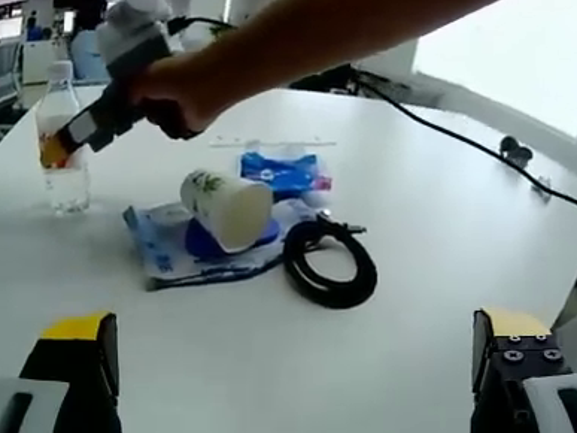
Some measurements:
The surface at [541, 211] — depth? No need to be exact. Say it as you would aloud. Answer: Sixty centimetres.
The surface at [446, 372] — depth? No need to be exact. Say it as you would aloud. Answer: Twenty-three centimetres.
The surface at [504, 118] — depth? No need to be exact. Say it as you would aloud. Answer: Two hundred centimetres.
